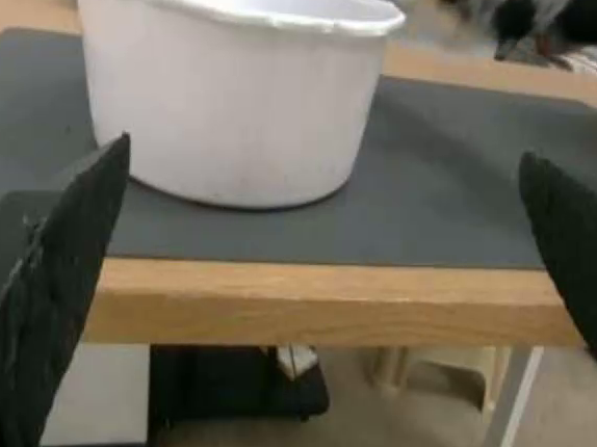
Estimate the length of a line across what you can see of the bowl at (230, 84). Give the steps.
Physical size ≈ 18.3 cm
Endpoints: (84, 60), (369, 108)
Size in pixels = √((369 − 84)² + (108 − 60)²) = 289 px
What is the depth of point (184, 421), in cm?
120.7
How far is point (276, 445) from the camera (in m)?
1.199
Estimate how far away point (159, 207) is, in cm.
30.7
